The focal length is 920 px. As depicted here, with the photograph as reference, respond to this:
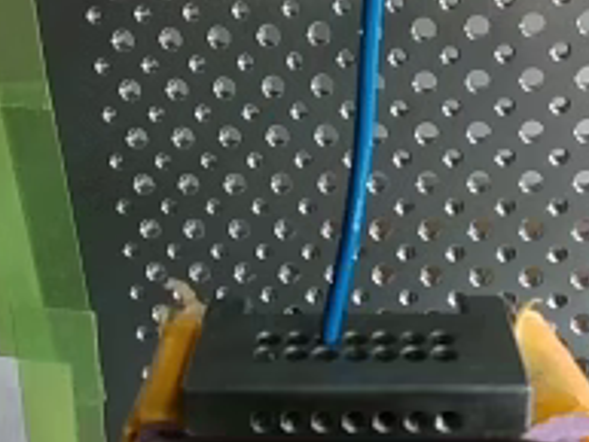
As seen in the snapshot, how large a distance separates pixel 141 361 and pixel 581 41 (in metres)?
0.234

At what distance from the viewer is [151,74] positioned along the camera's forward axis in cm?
37.1

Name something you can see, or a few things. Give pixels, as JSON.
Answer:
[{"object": "black connector", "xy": [352, 367]}, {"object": "blue cable", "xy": [370, 102]}]

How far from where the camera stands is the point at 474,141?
351 mm

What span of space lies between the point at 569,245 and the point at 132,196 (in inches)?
7.11

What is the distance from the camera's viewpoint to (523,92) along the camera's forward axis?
340 mm

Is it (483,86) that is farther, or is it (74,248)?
(74,248)

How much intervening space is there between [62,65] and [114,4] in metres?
0.035

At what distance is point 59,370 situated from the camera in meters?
0.431

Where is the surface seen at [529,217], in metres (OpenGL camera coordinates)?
(0.092, 0.001, -0.356)

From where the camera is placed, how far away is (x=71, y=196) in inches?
15.68

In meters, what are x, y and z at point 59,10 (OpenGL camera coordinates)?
(-0.093, 0.084, -0.371)

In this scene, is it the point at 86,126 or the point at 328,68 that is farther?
the point at 86,126

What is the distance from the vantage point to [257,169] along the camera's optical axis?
37.5 centimetres

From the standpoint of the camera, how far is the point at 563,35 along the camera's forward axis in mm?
330

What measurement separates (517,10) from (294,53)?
0.085m

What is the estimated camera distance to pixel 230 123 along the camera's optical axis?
0.371 m

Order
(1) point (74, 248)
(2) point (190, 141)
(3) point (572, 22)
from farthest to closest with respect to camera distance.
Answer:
(1) point (74, 248) → (2) point (190, 141) → (3) point (572, 22)
